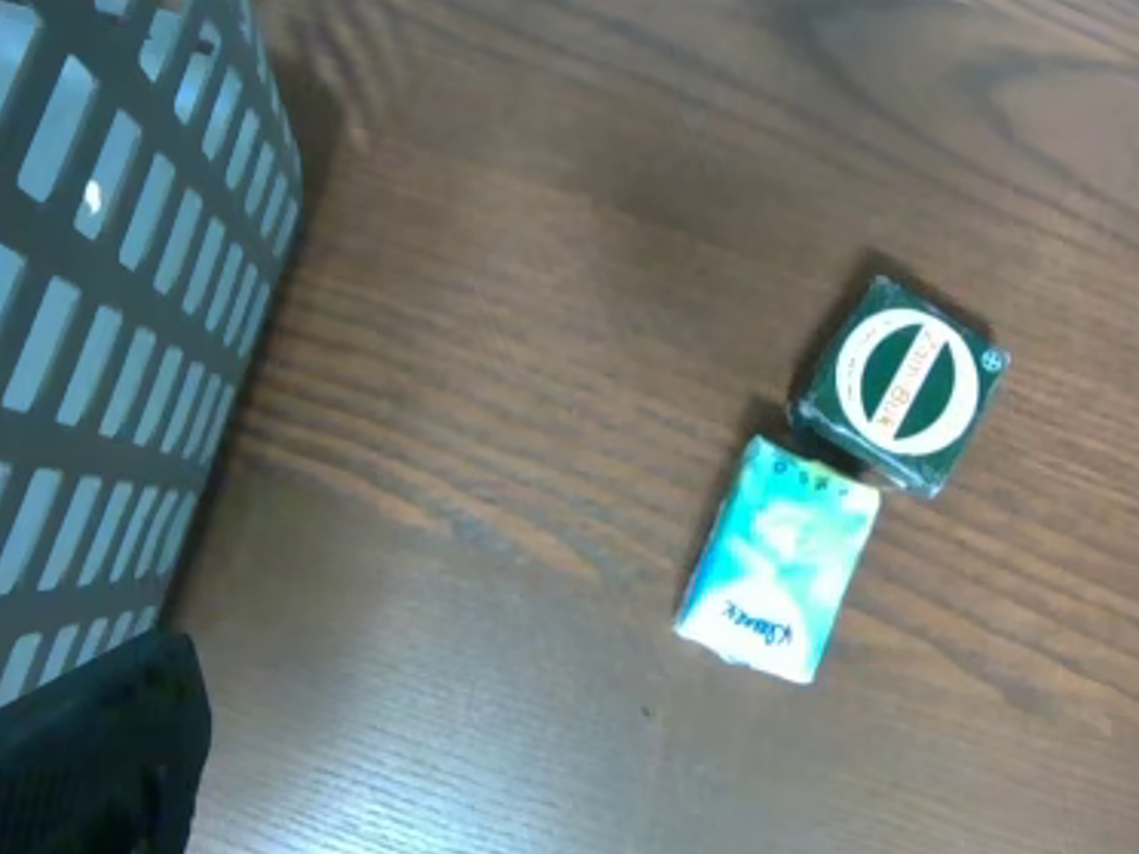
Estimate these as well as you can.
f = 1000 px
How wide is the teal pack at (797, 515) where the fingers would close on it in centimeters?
Approximately 5.1 cm.
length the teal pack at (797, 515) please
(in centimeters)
Approximately 7.4 cm.
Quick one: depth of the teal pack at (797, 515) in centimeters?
Approximately 35.5 cm.
